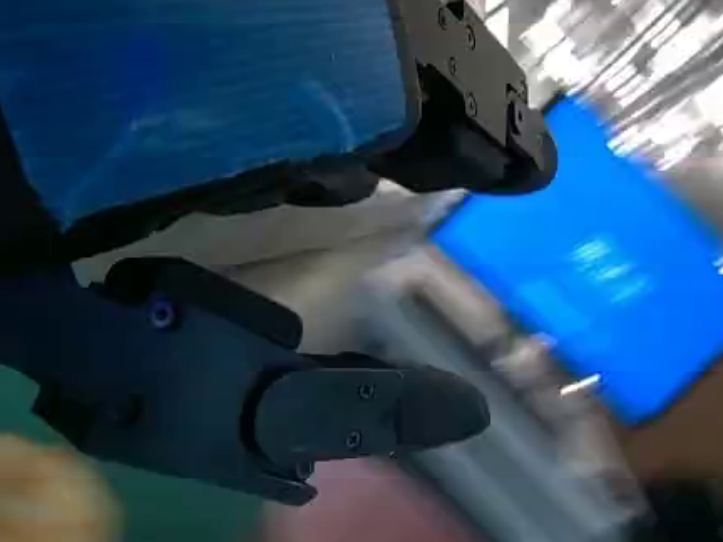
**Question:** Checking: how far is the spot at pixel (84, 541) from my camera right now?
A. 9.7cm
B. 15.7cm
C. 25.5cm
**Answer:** C

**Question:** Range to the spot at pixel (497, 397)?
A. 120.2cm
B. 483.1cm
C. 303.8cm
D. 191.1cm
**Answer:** A

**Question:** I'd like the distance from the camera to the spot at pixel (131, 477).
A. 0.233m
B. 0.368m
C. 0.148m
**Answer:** B

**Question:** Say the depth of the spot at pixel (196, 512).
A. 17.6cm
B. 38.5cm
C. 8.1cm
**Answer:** B

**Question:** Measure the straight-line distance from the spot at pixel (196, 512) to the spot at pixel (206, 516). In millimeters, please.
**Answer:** 7mm

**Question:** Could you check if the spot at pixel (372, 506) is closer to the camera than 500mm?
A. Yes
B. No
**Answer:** A

